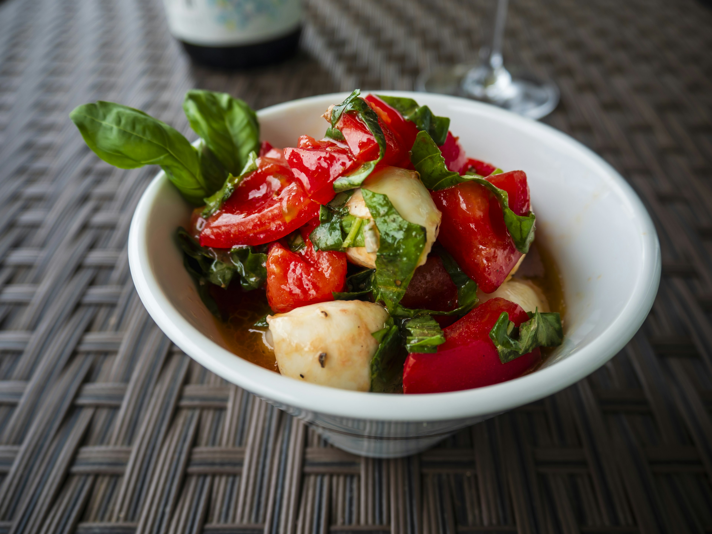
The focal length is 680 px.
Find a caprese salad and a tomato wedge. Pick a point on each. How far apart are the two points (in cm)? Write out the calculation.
Caprese salad: pixel (351, 243), depth ~ 17.5 cm
Tomato wedge: pixel (467, 354), depth ~ 16.7 cm
Difference across the image ~ 4.0 cm
Depth difference = 17.5 - 16.7 = 0.8 cm
Straight-line distance = sqrt(difference across the image**2 + depth difference**2) = sqrt(4.0**2 + 0.8**2) = 4.1 cm
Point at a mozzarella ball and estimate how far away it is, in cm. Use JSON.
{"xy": [328, 342], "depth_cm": 16.7}
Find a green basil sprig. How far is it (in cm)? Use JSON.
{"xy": [142, 144], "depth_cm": 19.9}
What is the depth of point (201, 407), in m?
0.223
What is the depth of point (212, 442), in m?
0.214
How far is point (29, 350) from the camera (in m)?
0.239
